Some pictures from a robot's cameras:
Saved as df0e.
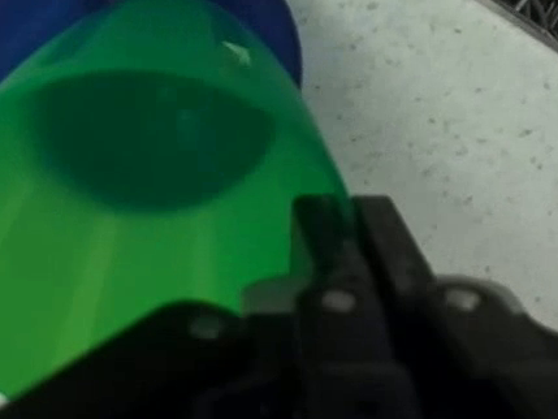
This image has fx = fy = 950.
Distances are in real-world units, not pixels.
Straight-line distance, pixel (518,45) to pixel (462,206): 2.2 inches.
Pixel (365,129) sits 12.3 inches from the camera.
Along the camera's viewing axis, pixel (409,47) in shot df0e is 11.8 inches out.
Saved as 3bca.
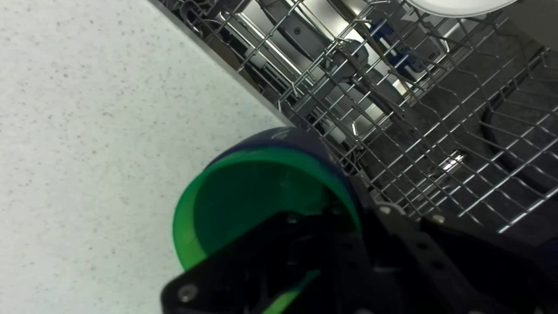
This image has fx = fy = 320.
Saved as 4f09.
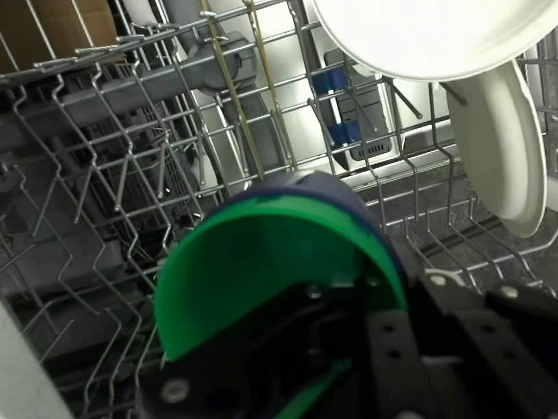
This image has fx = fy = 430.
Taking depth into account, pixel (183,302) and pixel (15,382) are 2.9 inches apart.
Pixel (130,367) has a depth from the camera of 16.7 inches.
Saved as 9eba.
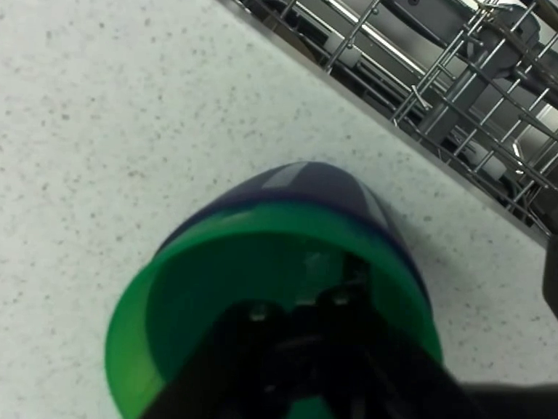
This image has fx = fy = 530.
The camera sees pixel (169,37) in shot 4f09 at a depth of 14.3 inches.
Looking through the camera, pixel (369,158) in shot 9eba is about 7.9 inches away.
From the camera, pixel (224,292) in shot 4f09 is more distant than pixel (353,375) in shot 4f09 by 3.3 inches.
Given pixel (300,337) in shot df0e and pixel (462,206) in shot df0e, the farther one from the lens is pixel (462,206) in shot df0e.
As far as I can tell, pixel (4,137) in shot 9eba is 8.7 inches from the camera.
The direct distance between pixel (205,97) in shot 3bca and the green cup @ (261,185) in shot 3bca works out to 2.6 inches.
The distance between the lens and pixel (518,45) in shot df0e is 11.8 inches.
